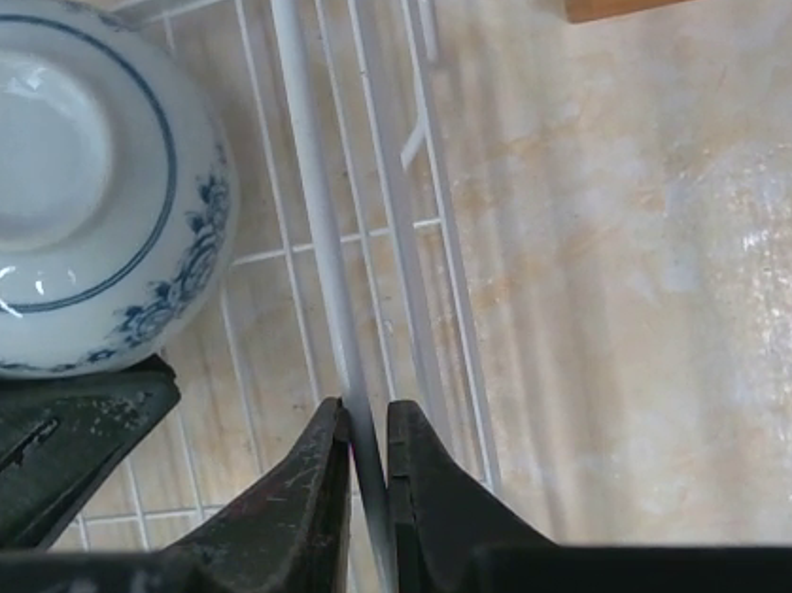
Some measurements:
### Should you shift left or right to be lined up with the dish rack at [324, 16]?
Left.

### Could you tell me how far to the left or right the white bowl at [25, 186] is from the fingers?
Left by 0.083m.

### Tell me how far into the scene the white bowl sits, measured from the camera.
0.173m.

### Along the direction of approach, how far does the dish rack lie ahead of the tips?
0.177m.

